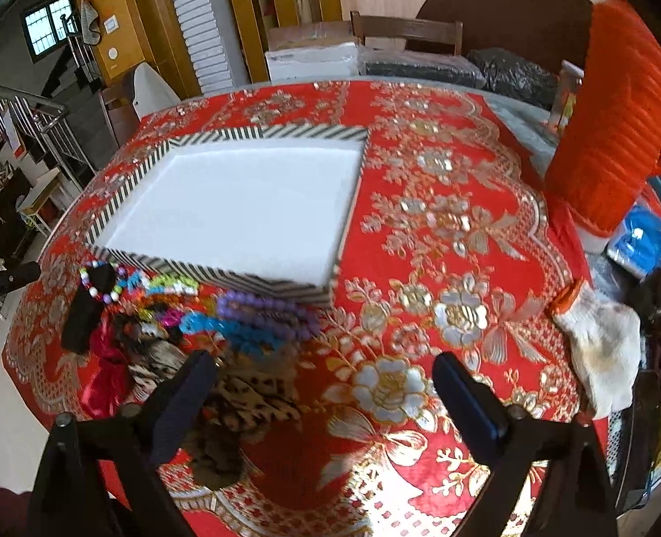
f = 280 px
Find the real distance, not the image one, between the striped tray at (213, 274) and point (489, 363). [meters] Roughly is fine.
0.23 metres
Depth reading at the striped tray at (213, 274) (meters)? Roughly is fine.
0.20 metres
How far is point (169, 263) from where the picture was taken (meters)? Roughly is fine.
0.21 metres
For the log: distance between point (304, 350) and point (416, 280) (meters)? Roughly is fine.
0.11 metres
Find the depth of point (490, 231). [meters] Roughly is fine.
0.24 metres
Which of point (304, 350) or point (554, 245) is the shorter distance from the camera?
Point (304, 350)
